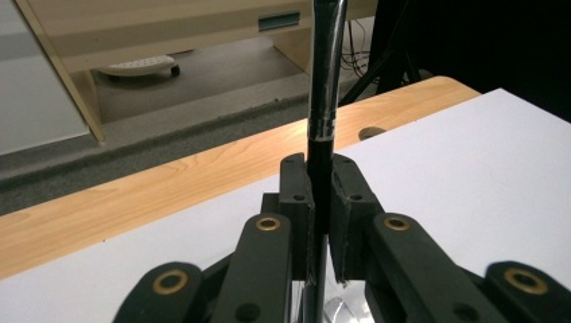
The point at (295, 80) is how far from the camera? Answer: 1.696 meters.
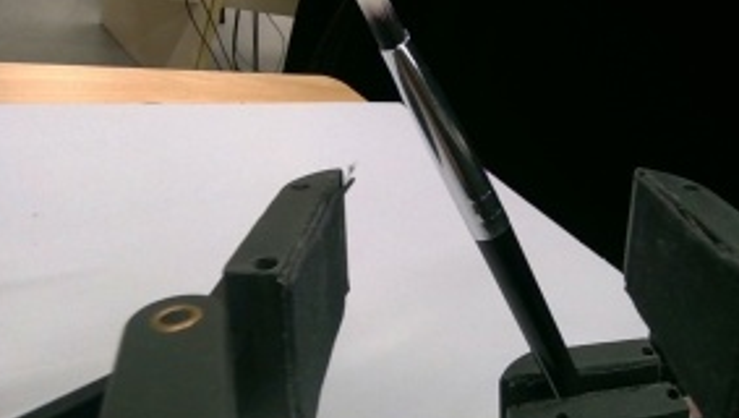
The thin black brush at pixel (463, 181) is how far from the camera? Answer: 0.097 meters.
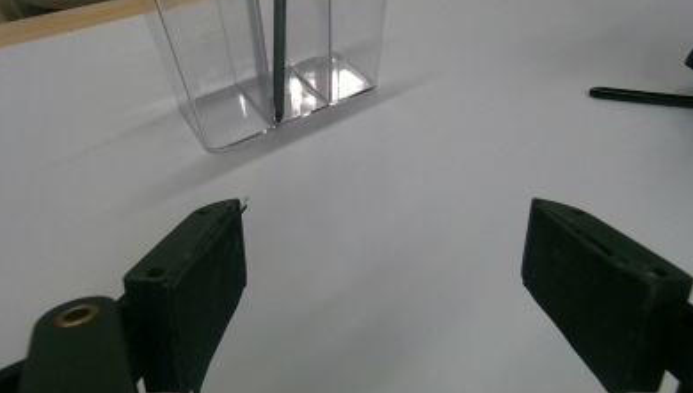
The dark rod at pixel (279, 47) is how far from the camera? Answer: 0.203 meters.
